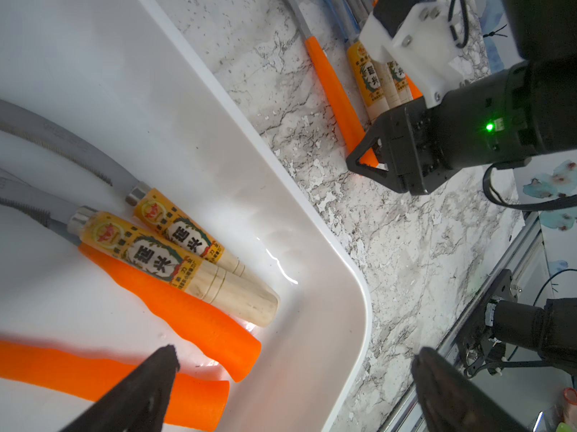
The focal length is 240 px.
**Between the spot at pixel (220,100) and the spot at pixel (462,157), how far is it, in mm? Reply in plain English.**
The distance from the spot at pixel (462,157) to the spot at pixel (220,100) is 179 millimetres.

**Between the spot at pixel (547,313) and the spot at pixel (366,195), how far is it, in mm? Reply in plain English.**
The distance from the spot at pixel (366,195) to the spot at pixel (547,313) is 331 millimetres.

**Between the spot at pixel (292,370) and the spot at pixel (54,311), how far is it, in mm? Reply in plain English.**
The distance from the spot at pixel (54,311) to the spot at pixel (292,370) is 173 millimetres.

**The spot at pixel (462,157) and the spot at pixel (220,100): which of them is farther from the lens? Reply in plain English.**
Of the spot at pixel (462,157) and the spot at pixel (220,100), the camera is farther from the spot at pixel (462,157).

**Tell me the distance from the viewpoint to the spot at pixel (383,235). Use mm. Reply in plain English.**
In this image, the depth of the spot at pixel (383,235) is roughly 309 millimetres.

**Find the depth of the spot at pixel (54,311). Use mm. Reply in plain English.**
The range from the camera to the spot at pixel (54,311) is 151 millimetres.

